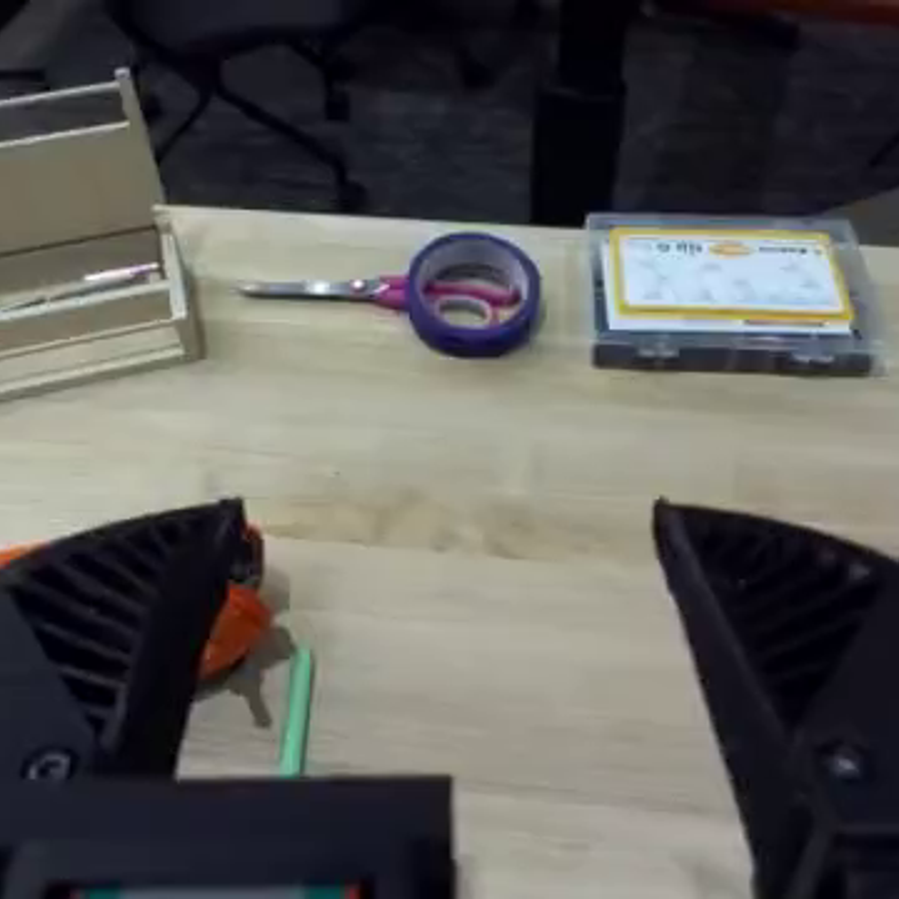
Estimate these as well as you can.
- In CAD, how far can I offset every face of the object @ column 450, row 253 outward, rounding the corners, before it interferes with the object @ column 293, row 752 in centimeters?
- 23 cm
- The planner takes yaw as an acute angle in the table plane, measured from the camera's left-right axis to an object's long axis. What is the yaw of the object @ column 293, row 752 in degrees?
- 89 deg
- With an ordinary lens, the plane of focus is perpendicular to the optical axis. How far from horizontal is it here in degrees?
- 39 deg
